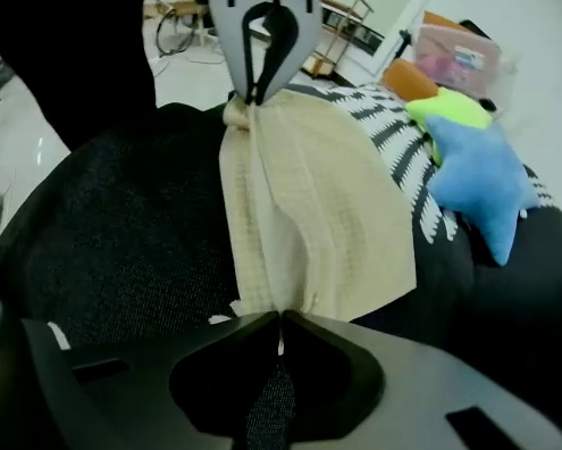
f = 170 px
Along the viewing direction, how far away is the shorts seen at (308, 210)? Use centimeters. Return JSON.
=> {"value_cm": 13.9}
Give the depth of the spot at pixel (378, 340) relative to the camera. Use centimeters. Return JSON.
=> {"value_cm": 5.9}
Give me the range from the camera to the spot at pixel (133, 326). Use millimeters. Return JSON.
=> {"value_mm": 85}
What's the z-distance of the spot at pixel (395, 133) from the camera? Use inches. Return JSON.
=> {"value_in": 13.1}
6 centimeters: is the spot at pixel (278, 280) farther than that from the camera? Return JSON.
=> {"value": true}
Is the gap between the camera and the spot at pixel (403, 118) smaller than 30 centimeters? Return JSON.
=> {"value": false}
